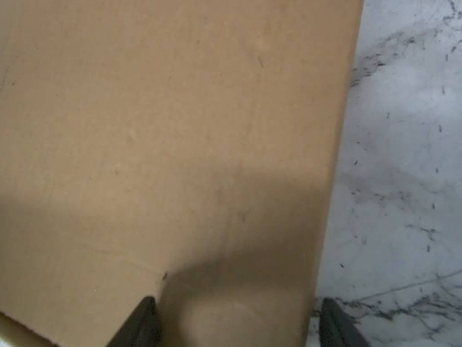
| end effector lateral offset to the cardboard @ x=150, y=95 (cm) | left: 4 |
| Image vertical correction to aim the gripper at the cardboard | up |
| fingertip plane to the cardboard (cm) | 5 |
